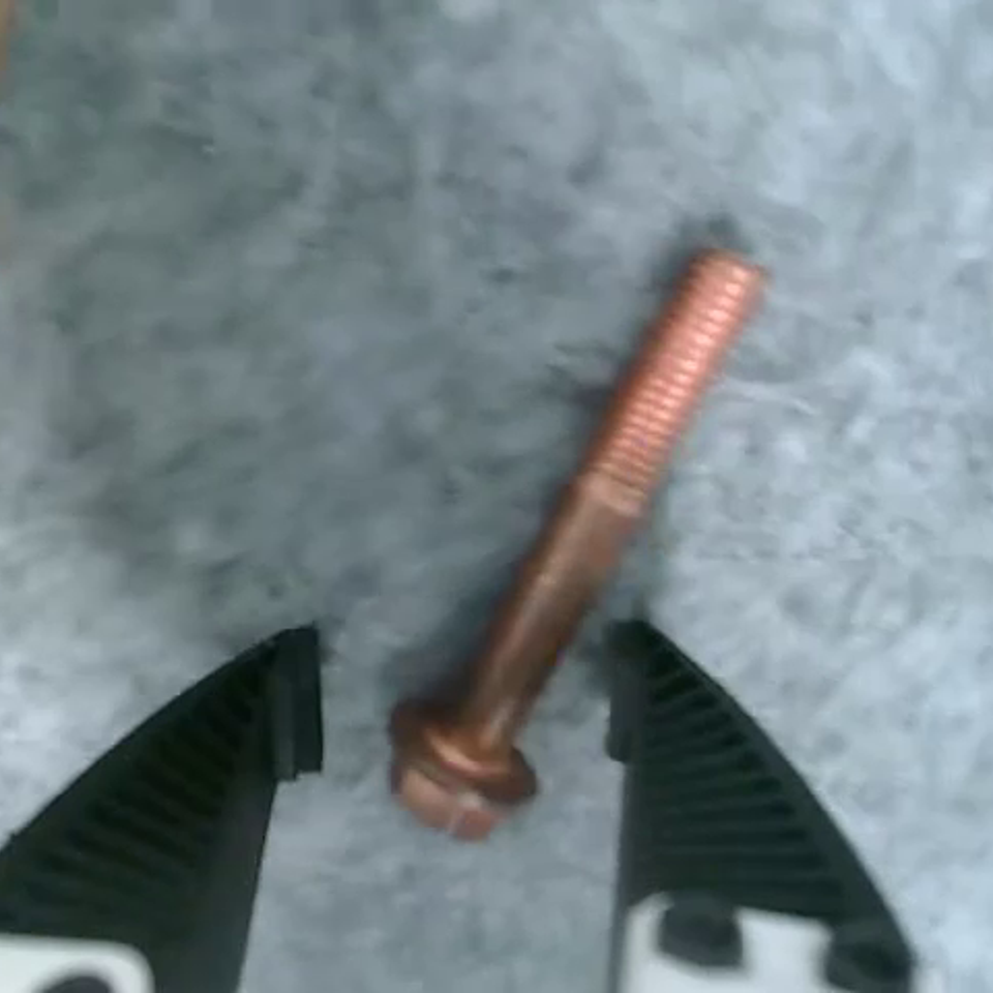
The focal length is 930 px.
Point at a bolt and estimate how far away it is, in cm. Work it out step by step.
Location: (586, 520)
Edges: (430, 826), (670, 299)
Span in pixels = √((670 − 430)² + (826 − 299)²) = 579 px
Physical span ≈ 6.9 cm
Distance = focal length × physical span / span in pixels = 930 × 6.9 / 579 = 11.1 cm
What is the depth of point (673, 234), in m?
0.108
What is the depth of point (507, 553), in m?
0.120
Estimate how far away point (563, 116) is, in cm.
10.5
